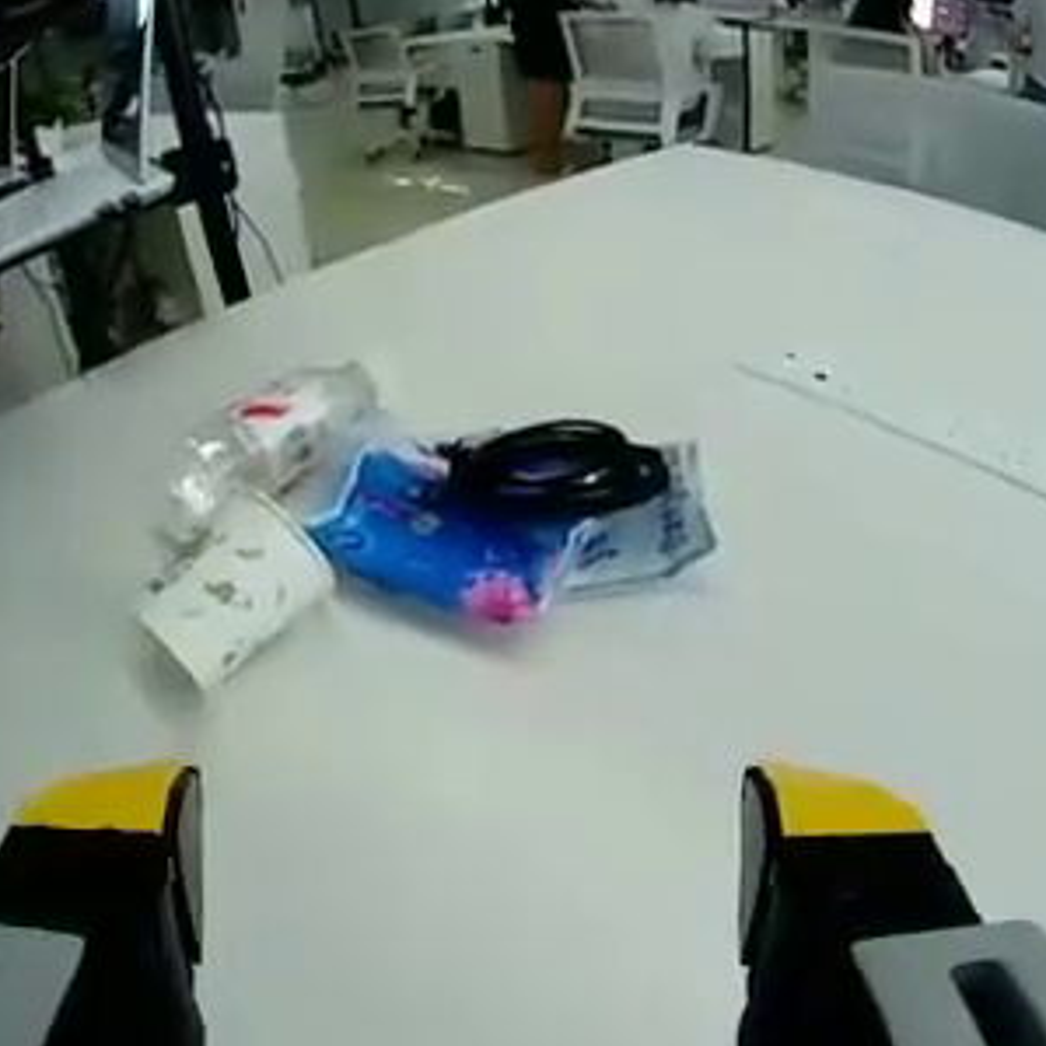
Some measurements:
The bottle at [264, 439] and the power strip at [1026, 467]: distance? Approx. 19.0 inches
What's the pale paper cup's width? Approx. 2.1 inches
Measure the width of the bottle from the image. Approx. 2.3 inches
